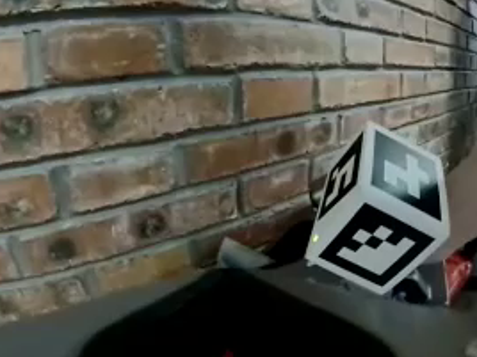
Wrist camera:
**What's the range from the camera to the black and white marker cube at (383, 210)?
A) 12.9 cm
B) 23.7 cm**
A

